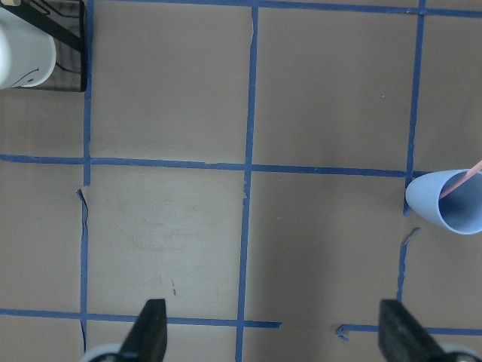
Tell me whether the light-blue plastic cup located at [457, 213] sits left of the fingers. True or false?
False.
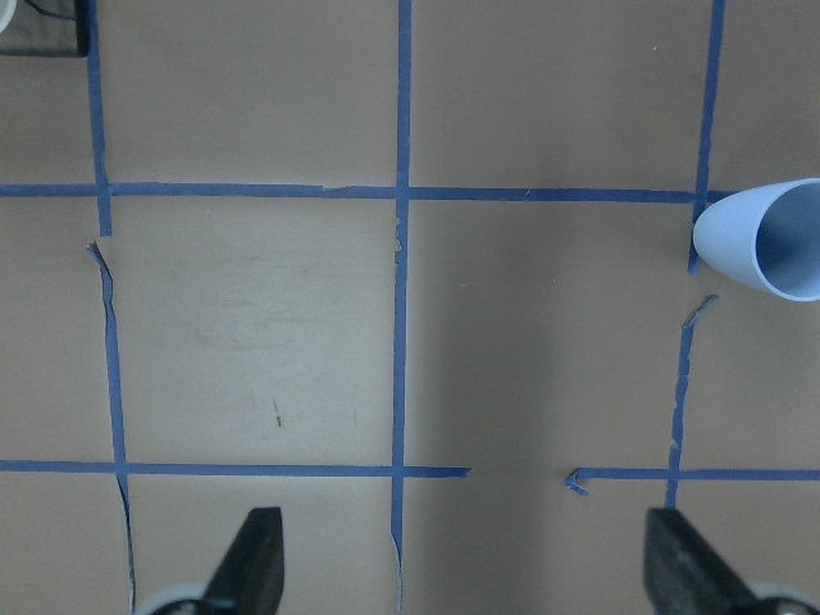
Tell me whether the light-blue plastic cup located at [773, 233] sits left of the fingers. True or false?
False.
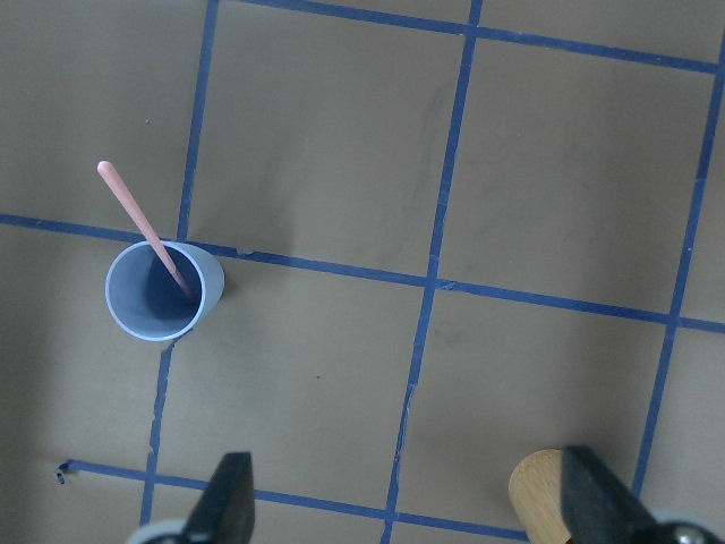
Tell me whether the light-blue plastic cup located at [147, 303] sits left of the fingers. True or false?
True.
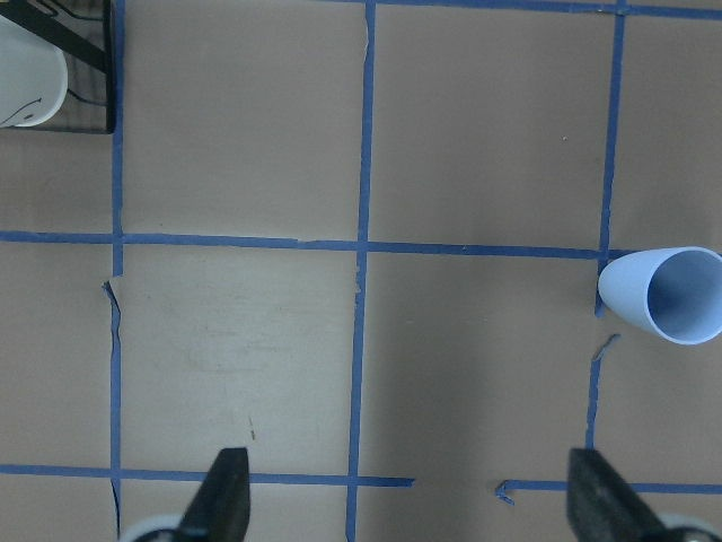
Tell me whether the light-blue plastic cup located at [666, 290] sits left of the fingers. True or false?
False.
